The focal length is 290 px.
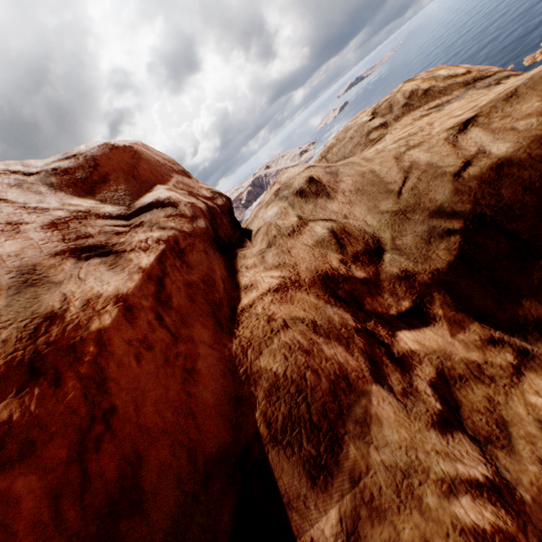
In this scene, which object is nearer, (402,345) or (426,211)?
(402,345)

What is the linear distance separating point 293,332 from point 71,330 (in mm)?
2334

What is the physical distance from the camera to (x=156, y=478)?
9.10 ft

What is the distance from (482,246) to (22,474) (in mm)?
5689

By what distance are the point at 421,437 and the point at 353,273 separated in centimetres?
262

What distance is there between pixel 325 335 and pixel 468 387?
6.07 feet

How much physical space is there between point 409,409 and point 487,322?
2065 mm

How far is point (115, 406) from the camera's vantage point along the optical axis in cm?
263

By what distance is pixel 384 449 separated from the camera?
280 centimetres

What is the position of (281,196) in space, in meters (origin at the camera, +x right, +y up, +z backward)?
(0.28, 1.93, -7.67)

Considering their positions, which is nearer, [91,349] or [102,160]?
[91,349]

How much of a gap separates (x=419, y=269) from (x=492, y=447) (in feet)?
8.71

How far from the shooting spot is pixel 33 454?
2074 millimetres

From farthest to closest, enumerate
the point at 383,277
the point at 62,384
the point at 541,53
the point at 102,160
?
the point at 541,53, the point at 102,160, the point at 383,277, the point at 62,384

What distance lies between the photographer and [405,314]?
453cm

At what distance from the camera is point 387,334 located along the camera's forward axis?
13.9ft

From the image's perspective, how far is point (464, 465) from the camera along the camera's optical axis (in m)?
2.80

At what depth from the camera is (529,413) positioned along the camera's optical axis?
3.29 metres

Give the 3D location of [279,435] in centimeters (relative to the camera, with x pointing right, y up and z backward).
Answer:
(9, -173, -306)

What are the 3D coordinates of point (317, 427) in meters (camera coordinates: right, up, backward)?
(0.48, -1.57, -2.91)

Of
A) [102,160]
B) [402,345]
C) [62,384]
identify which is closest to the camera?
[62,384]

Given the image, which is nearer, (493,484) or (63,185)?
(493,484)

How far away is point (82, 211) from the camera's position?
15.5 ft
